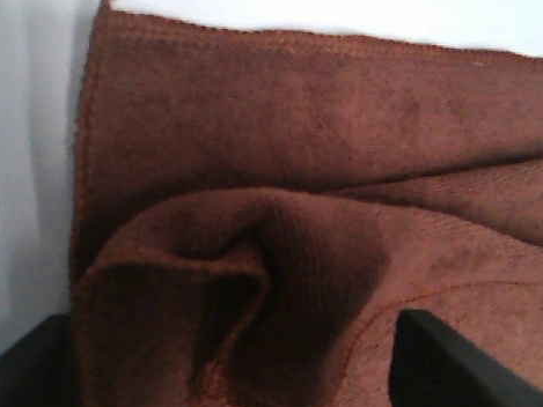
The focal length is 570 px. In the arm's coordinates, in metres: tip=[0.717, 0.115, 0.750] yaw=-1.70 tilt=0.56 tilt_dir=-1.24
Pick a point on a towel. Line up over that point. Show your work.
Towel: at (441, 150)
Spot straight below the gripper: (221, 344)
Gap right in the image ~ 0.090 m
Gap up in the image ~ 0.041 m
Image right, in the arm's axes = (cos(yaw), sin(yaw)) = (cos(-1.70), sin(-1.70)) = (-0.129, -0.992)
Image up, in the arm's axes = (-sin(yaw), cos(yaw)) = (0.992, -0.129)
Move = gap right * image right + gap up * image up = 0.090 * (-0.129, -0.992) + 0.041 * (0.992, -0.129) = (0.029, -0.095) m
Target = tip + move = (0.717, 0.115) + (0.029, -0.095) = (0.746, 0.020) m
Length of the move = sqrt(0.029**2 + (-0.095)**2) = 0.099 m
Lined up already (within 0.02 m)? 0.099 >= 0.02, so no
